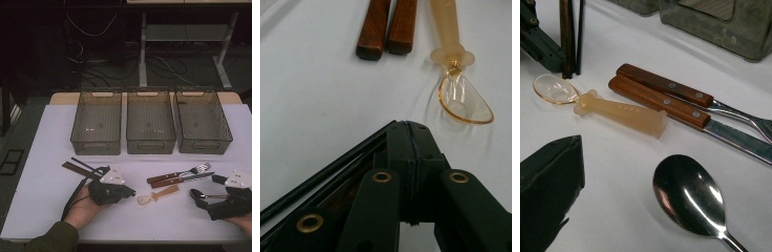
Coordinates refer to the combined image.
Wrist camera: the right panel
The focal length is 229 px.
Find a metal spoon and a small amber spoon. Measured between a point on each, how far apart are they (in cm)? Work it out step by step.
Metal spoon: at (688, 194), depth ≈ 12.7 cm
Small amber spoon: at (614, 110), depth ≈ 18.1 cm
Gap in the image plane ≈ 7.4 cm
Depth gap = 18.1 − 12.7 = 5.4 cm
Distance = √(gap in the image plane² + depth gap²) = √(7.4² + 5.4²) = 9.2 cm
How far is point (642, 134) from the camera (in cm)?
17.7
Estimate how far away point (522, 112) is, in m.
0.204
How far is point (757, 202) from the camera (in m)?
0.135
